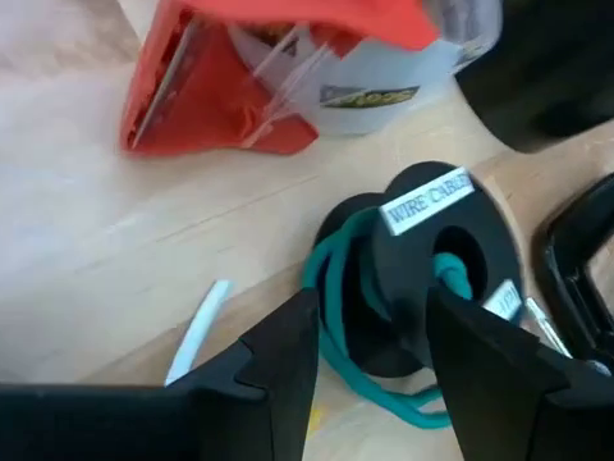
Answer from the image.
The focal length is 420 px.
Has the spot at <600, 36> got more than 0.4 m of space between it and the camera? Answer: nope
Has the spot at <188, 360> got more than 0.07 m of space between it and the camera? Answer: yep
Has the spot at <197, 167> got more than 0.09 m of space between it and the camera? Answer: yep
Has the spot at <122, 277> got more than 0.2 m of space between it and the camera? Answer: nope
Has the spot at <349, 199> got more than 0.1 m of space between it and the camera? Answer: yep
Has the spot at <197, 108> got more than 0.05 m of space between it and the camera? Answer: yep
